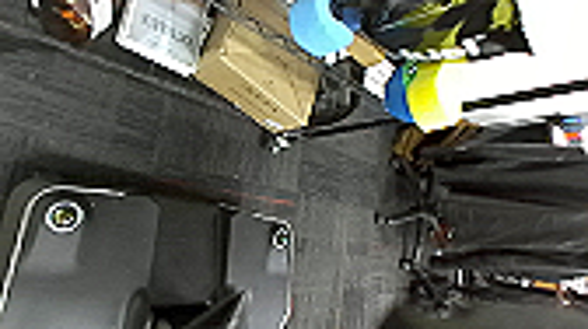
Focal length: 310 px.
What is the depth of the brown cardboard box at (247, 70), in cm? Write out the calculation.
Real size ≈ 31.7 cm
Endpoints: (208, 46), (309, 109)
Size in the image = √((309 - 208)² + (109 - 46)²) = 119 px
Depth = focal length × real size / size in the image = 310 × 31.7 / 119 = 82.6 cm
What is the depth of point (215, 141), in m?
1.069
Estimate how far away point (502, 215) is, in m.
1.284
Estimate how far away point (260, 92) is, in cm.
78.8
